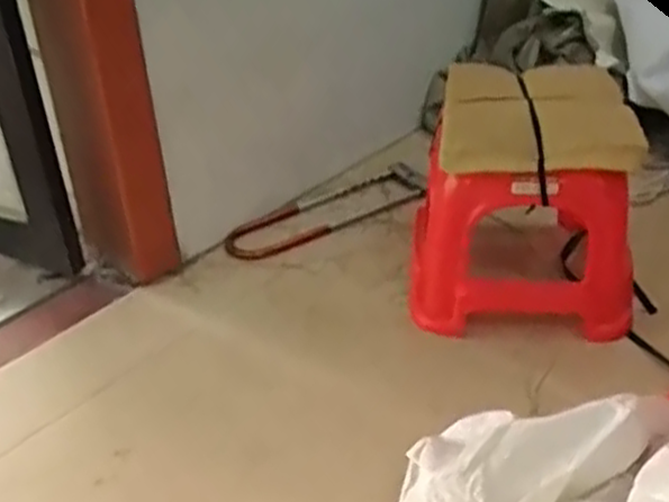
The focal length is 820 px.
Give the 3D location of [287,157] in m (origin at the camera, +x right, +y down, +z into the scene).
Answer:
(-0.089, -0.177, 1.552)

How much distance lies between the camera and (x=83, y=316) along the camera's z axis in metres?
1.25

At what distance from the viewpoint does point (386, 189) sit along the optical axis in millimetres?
1477

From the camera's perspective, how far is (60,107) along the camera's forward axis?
114.2 centimetres

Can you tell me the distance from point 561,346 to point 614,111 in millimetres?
319

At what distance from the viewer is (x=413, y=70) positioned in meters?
1.85

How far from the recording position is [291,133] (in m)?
1.54

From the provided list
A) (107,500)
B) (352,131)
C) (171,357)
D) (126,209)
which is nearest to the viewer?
(107,500)

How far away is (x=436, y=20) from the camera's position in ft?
6.13

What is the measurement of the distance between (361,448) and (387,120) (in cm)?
93.0

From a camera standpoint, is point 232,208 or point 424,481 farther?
point 232,208

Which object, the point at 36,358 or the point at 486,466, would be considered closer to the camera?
the point at 486,466

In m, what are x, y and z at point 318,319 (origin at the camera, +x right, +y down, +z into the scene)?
(-0.022, 0.095, 1.152)

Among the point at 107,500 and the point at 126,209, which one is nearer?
the point at 107,500

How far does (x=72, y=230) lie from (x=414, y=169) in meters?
0.60

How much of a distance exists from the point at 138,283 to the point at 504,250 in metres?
0.56

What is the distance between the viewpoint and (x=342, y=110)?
1661 mm

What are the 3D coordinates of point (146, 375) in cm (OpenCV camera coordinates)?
(-24.6, 16.3, 108.0)

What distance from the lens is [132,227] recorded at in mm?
1224

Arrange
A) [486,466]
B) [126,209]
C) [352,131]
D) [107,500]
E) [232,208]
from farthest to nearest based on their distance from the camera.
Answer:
[352,131] → [232,208] → [126,209] → [107,500] → [486,466]

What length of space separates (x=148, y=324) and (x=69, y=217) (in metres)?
0.24

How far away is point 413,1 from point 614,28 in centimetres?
43.6

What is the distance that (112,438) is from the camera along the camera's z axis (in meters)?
1.00
